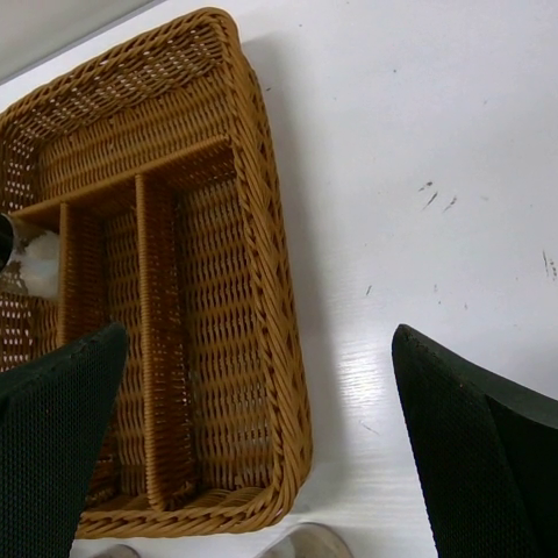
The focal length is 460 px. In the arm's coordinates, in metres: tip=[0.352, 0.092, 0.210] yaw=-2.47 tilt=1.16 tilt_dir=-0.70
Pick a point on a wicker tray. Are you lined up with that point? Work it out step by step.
Wicker tray: at (116, 121)
Spot straight below the gripper: (386, 365)
Offset right in the picture ≈ -0.252 m
Offset up in the picture ≈ 0.247 m
Picture right, in the arm's axes = (cos(yaw), sin(yaw)) = (cos(-2.47), sin(-2.47)) = (-0.783, -0.622)
Picture up, in the arm's axes = (-sin(yaw), cos(yaw)) = (0.622, -0.783)
Move = offset right × picture right + offset up × picture up = -0.252 × (-0.783, -0.622) + 0.247 × (0.622, -0.783) = (0.351, -0.037) m
New position = tip + move = (0.352, 0.092) + (0.351, -0.037) = (0.703, 0.055) m
Distance to move = √(0.351² + (-0.037)²) = 0.353 m
Lined up (within 0.02 m)? 0.353 ≥ 0.02, so no
